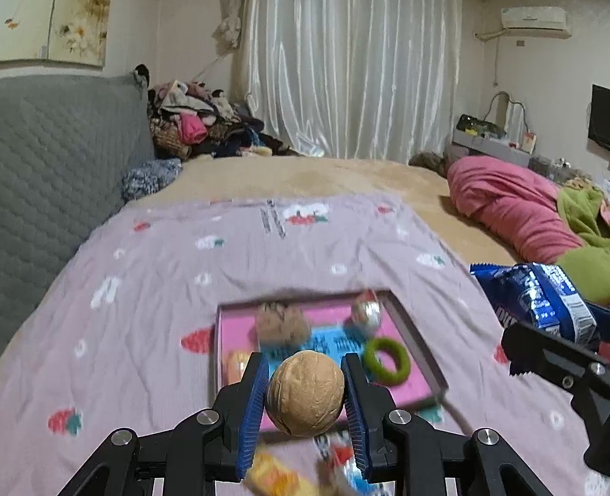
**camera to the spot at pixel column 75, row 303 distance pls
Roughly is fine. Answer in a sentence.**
Measured from the camera, the spot at pixel column 75, row 303 is 45cm away.

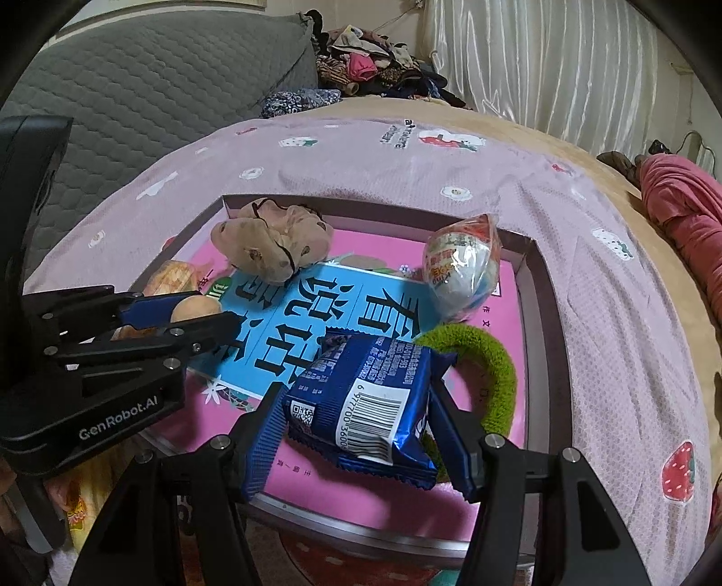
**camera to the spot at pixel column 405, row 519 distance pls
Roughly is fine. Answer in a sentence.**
Measured from the camera, the spot at pixel column 405, row 519 is 10cm away.

